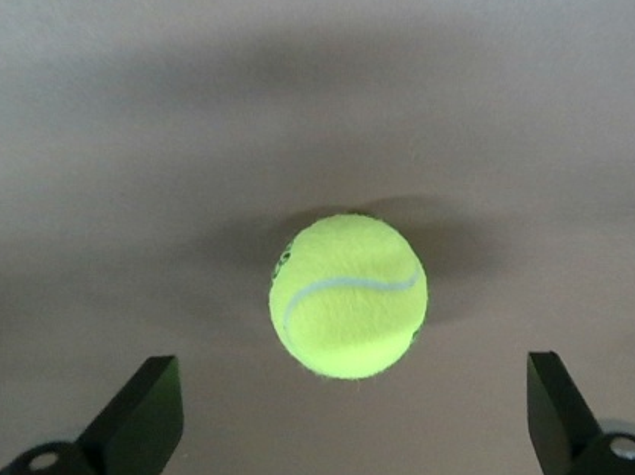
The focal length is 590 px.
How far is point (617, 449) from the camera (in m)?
0.10
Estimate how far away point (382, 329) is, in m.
0.23
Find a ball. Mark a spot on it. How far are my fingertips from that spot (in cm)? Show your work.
Where the fingertips would meet: at (354, 366), depth ≈ 16.4 cm
Ball: at (347, 300), depth ≈ 22.9 cm
Ahead = object depth - fingertip depth = 22.9 - 16.4 = 6.5 cm
Right of the fingertips ≈ -0.7 cm
Down from the fingertips ≈ -0.2 cm
Straight-line distance = √(ahead² + right² + down²) = √(6.5² + (-0.7)² + (-0.2)²) = 6.5 cm
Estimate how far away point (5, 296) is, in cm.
30.3
